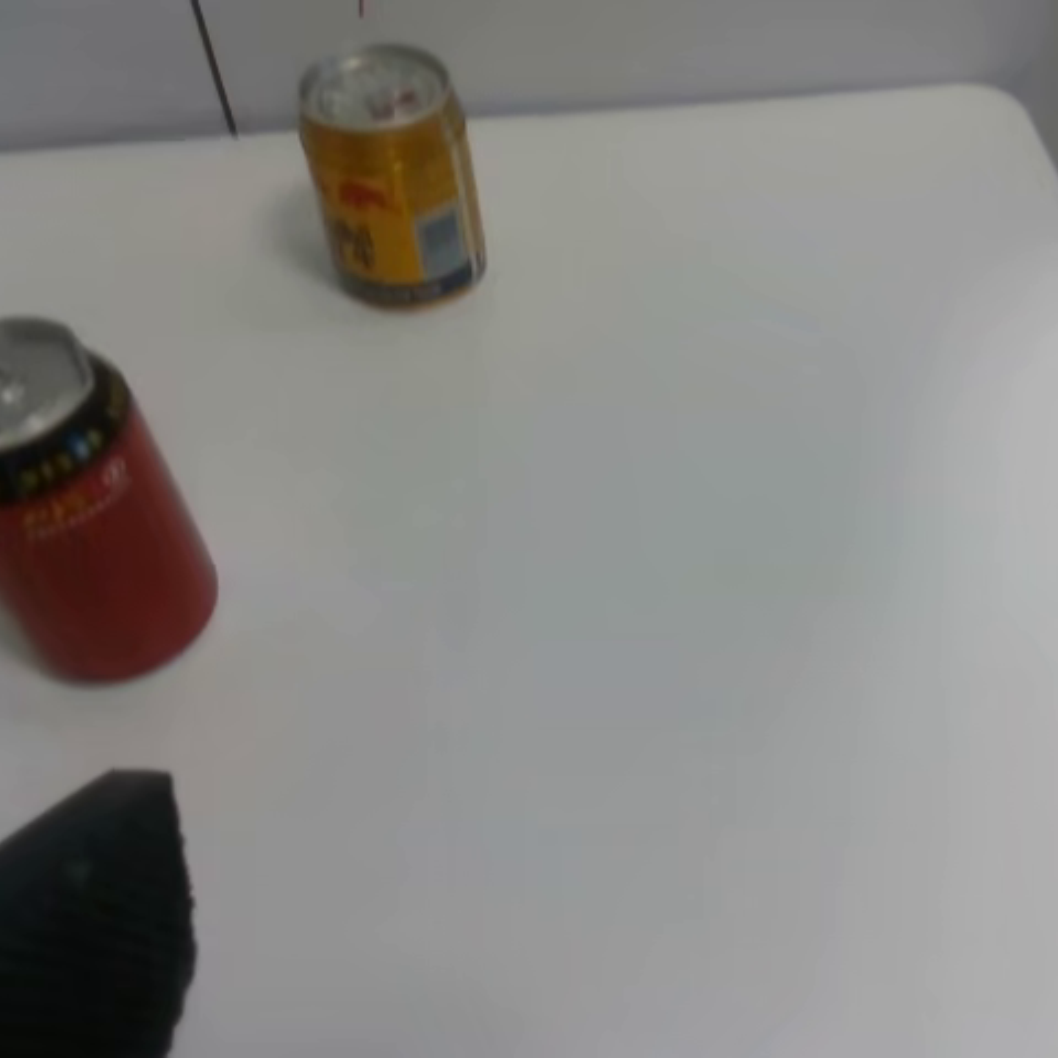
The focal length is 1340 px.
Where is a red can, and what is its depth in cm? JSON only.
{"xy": [73, 532], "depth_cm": 39.1}
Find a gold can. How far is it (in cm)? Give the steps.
Location: (395, 179)
Endpoints: (361, 49), (429, 302)
Size in pixels = √((429 − 361)² + (302 − 49)²) = 262 px
True size ≈ 10.1 cm
Distance = focal length × true size ÷ size in pixels = 1340 × 10.1 ÷ 262 = 51.7 cm
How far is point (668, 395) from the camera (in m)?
0.535
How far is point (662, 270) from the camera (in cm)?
58.7
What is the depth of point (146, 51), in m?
0.607
